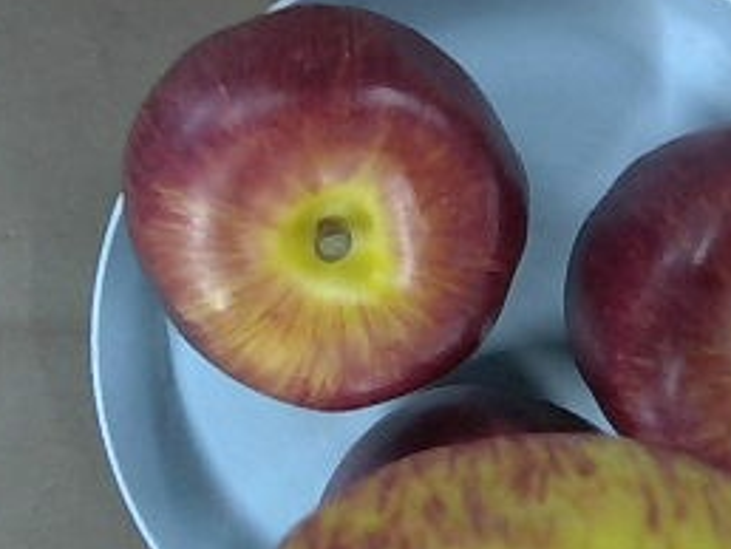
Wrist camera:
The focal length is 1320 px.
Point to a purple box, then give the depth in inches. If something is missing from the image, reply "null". null
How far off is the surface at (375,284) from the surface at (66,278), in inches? 4.0 in
